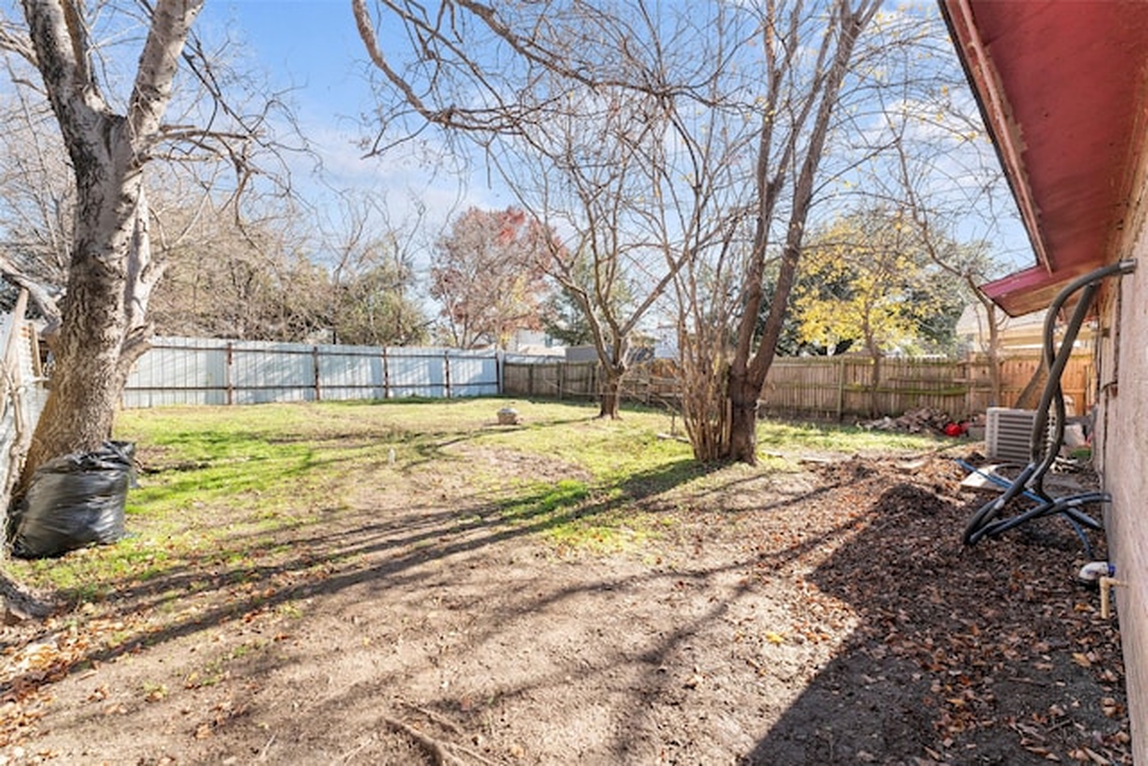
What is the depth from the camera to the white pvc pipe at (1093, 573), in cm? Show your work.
Edges: (1077, 577), (1114, 565)
Actual size across the view ≈ 17.7 cm
Size in the image = √((1114 - 1077)² + (577 - 565)²) = 39 px
Focal length ≈ 520 px
Distance = focal length × actual size / size in the image = 520 × 17.7 / 39 = 236.0 cm
